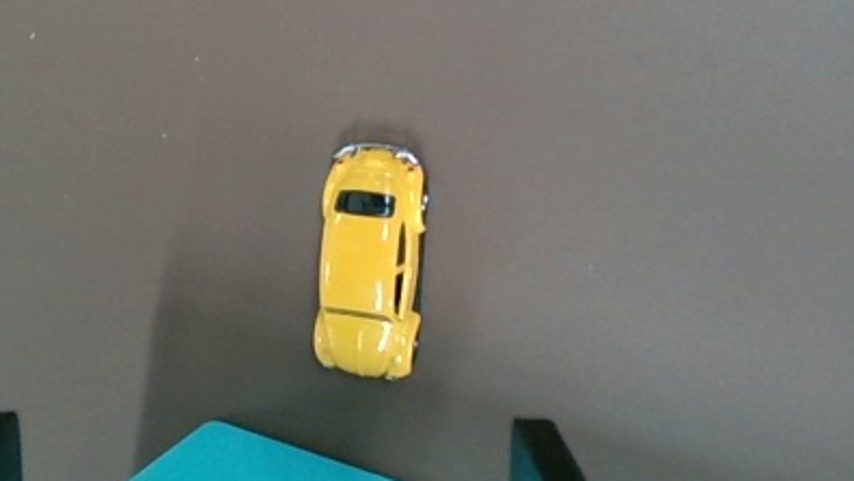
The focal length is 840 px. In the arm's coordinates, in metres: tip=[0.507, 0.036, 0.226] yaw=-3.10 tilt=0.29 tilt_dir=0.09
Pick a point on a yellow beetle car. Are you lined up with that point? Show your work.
Yellow beetle car: pixel (374, 193)
Going straight down, the gripper lands at: (445, 198)
Gap right in the picture ~ -0.027 m
Gap up in the picture ~ 0.007 m
Picture right, in the arm's axes = (cos(yaw), sin(yaw)) = (cos(-3.10), sin(-3.10)) = (-0.999, -0.042)
Picture up, in the arm's axes = (-sin(yaw), cos(yaw)) = (0.042, -0.999)
Move = gap right * picture right + gap up * picture up = -0.027 * (-0.999, -0.042) + 0.007 * (0.042, -0.999) = (0.027, -0.006) m
Target = tip + move = (0.507, 0.036) + (0.027, -0.006) = (0.534, 0.030) m
Distance to move = sqrt(0.027**2 + (-0.006)**2) = 0.028 m
Lined up (within 0.02 m)? 0.028 >= 0.02, so no
